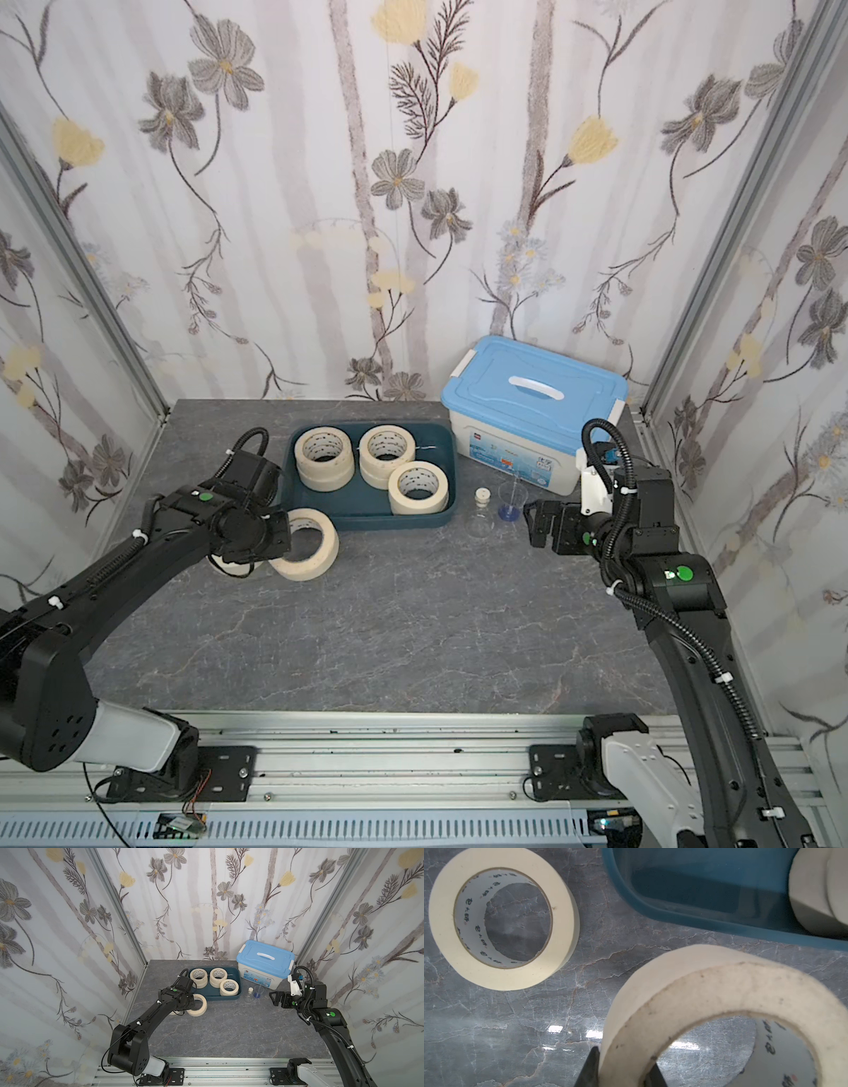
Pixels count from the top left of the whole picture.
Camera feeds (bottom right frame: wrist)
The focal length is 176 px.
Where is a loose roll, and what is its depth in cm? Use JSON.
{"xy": [443, 909], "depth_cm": 14.4}
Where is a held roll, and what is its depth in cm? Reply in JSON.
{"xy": [718, 990], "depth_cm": 6.6}
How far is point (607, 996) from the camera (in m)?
0.200
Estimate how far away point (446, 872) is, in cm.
14.2
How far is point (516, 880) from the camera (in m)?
0.172
